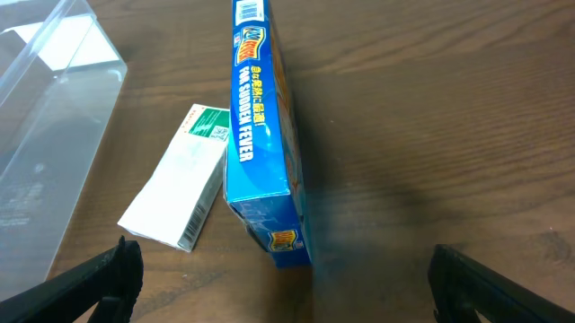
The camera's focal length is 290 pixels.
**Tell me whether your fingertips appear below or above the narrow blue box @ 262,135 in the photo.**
below

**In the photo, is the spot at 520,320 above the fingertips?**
no

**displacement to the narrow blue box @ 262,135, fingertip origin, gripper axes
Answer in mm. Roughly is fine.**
10 to the left; 27 up; 51 forward

